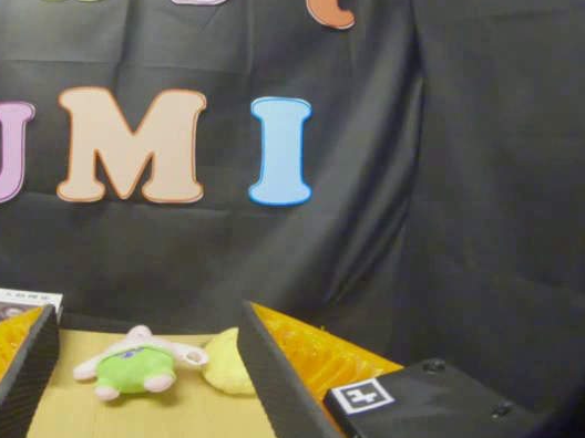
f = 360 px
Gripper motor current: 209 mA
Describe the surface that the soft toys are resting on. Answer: a light yellowish wooden surface
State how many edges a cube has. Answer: 12 edges
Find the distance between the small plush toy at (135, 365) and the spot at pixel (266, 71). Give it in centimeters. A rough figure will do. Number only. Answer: 86
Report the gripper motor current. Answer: 209 mA
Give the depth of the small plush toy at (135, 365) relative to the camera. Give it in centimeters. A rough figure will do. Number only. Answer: 51
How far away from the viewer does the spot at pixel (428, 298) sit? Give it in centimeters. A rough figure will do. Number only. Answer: 103
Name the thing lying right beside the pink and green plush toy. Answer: a yellow plush toy
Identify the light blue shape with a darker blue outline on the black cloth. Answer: It is a cutout of the letter I.
